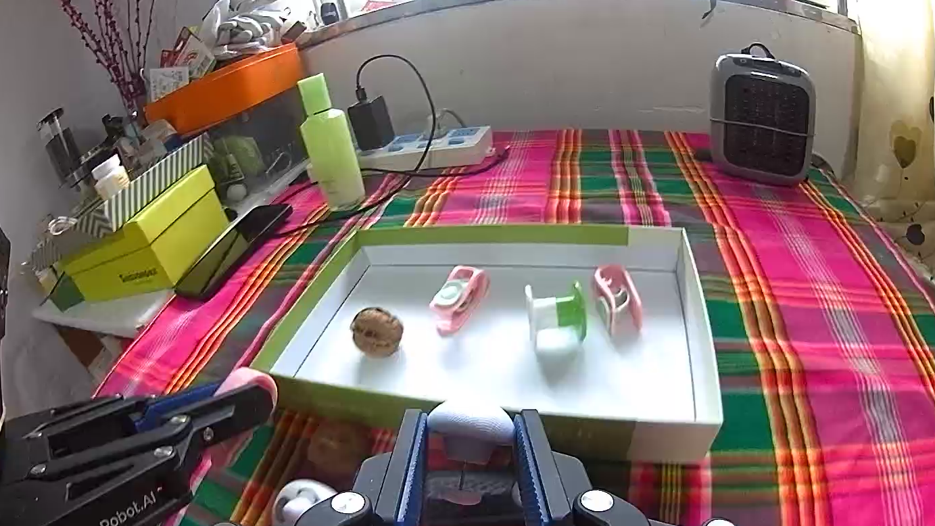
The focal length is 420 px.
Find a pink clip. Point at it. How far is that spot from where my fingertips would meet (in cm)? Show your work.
Where the fingertips would meet: at (469, 433), depth ≈ 12.9 cm
Pink clip: at (463, 290), depth ≈ 25.5 cm
Ahead = object depth - fingertip depth = 25.5 - 12.9 = 12.6 cm
Right of the fingertips ≈ -0.3 cm
Down from the fingertips ≈ -5.4 cm
Total distance = √(ahead² + right² + down²) = √(12.6² + (-0.3)² + (-5.4)²) = 13.7 cm
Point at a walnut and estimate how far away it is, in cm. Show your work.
Location: (376, 330)
Edges: (353, 321), (399, 344)
Size in pixels = √((399 - 353)² + (344 - 321)²) = 51 px
Real size ≈ 3.1 cm
Depth = focal length × real size / size in pixels = 420 × 3.1 / 51 = 25.5 cm
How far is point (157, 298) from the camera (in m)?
0.403
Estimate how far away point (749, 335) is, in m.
0.211
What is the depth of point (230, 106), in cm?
48.3
